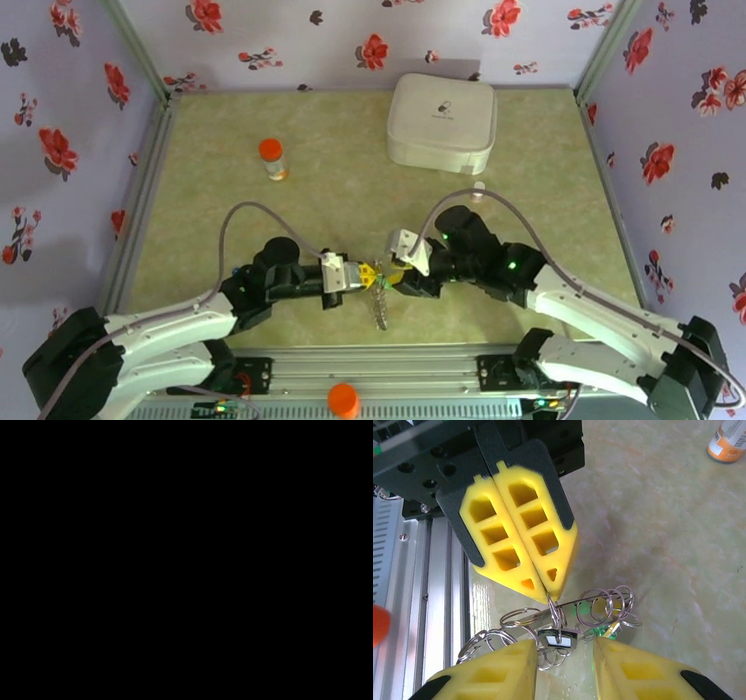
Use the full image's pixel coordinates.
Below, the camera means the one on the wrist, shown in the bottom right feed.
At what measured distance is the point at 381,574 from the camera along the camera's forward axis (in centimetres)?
28.9

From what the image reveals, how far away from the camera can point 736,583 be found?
275 millimetres

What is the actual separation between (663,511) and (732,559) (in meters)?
0.11

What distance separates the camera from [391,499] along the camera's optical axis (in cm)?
34.1

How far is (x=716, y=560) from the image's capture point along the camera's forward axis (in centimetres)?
29.0

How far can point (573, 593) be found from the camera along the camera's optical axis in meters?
0.27

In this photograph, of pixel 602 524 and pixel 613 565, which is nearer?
pixel 613 565

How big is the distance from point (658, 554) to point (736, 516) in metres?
0.14

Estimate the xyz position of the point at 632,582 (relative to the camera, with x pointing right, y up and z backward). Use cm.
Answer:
(8.7, -2.7, -27.8)

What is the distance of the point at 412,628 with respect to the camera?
10.11 inches

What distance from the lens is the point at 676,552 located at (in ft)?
0.97

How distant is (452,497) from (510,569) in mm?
40

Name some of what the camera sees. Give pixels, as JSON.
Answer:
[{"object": "keys", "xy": [598, 631]}, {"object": "keyring", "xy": [606, 602]}]

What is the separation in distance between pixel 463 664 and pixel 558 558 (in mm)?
55

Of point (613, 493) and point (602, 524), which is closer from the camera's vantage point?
point (602, 524)

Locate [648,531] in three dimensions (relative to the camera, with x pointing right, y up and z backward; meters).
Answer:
(0.121, 0.040, -0.313)

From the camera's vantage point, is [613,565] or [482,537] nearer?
[482,537]

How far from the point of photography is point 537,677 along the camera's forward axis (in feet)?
0.76
